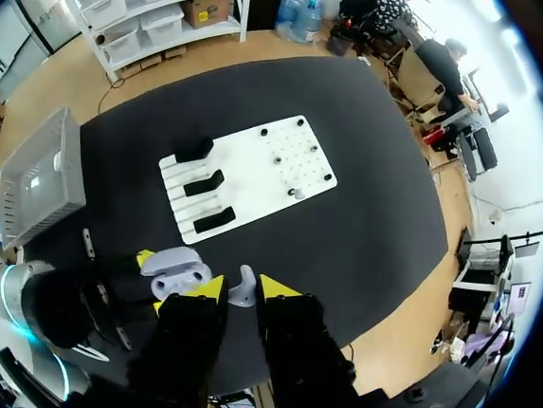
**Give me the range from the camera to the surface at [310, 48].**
56.6 inches.

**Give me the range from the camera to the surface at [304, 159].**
14.4 inches.

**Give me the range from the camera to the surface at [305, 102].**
15.6 inches.

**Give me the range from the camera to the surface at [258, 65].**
15.4 inches.

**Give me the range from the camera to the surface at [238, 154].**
13.4 inches.

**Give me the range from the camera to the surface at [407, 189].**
16.7 inches.

